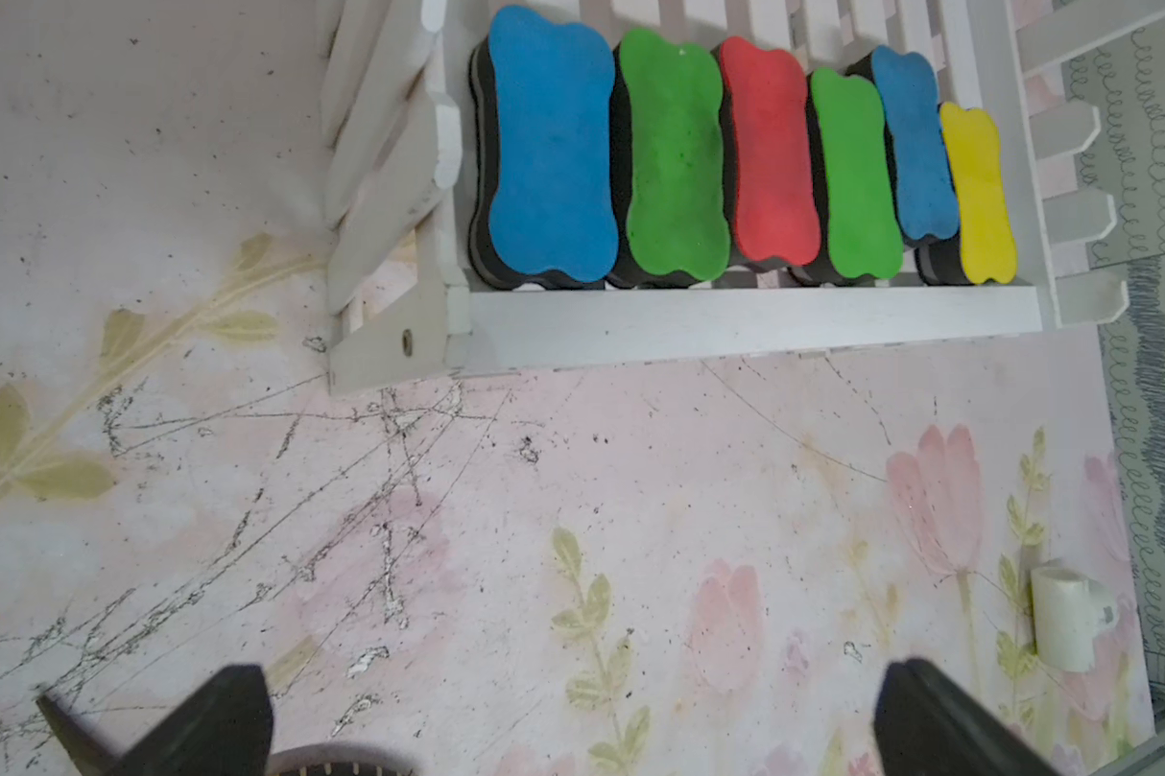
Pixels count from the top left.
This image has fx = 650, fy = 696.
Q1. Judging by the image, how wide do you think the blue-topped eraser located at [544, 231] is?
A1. 36 millimetres

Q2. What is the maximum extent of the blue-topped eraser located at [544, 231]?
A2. 70 millimetres

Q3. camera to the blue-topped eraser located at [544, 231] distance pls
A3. 171 millimetres

